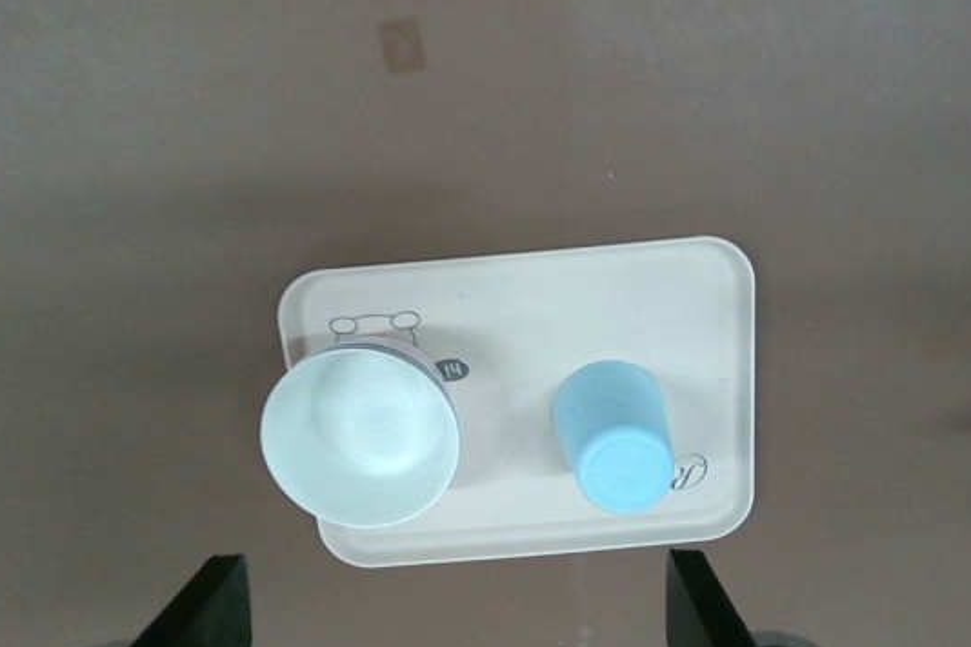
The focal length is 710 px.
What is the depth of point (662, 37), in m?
0.415
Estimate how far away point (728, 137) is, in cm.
43.1
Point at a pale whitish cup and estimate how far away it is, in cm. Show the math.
Location: (360, 437)
Edge pixels: (260, 436), (459, 436)
Apparent size = 459 - 260 = 199 px
Actual size ≈ 11.9 cm
Depth = focal length * actual size / apparent size = 710 * 11.9 / 199 = 42.5 cm
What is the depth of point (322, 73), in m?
0.421
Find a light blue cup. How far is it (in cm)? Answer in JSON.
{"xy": [611, 437], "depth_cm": 39.7}
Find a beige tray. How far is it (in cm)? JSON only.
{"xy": [519, 291], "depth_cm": 45.8}
